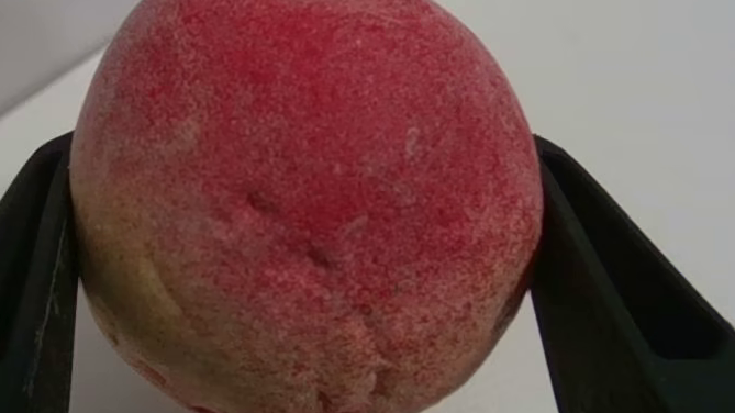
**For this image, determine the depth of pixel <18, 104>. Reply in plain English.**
Roughly 17.8 cm.

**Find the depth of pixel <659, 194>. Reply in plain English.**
The depth is 21.1 cm.

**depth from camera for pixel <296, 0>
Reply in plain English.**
The camera is 9.4 cm from pixel <296, 0>.

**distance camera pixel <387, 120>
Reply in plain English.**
Somewhere near 9.0 cm.

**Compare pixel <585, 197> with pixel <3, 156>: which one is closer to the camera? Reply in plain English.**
Pixel <585, 197>, I think.

